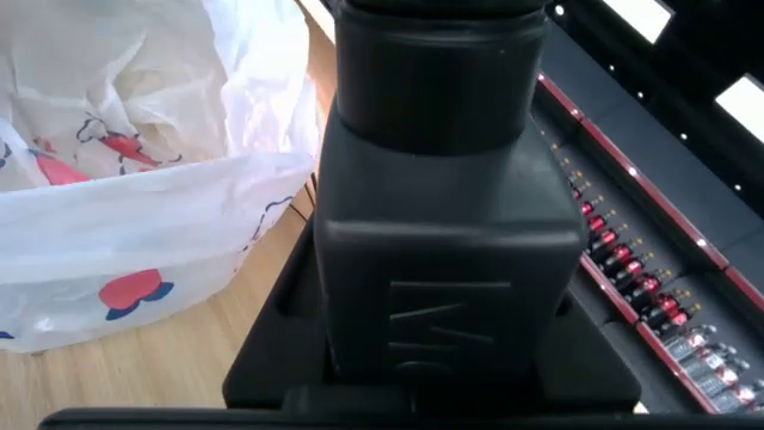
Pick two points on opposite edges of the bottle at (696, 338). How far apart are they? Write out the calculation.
True size ≈ 23.8 cm
Edge pixels: (669, 353), (715, 329)
Size in pixels = √((715 − 669)² + (353 − 329)²) = 52 px
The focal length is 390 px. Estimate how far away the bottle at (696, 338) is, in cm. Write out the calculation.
Distance = focal length × true size ÷ size in pixels = 390 × 23.8 ÷ 52 = 178.5 cm
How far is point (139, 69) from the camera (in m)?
0.286
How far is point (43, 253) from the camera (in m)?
0.113
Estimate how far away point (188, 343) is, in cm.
20.7
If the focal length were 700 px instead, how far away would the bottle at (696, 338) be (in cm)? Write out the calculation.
Distance = focal length × true size ÷ size in pixels = 700 × 23.8 ÷ 52 = 320.4 cm
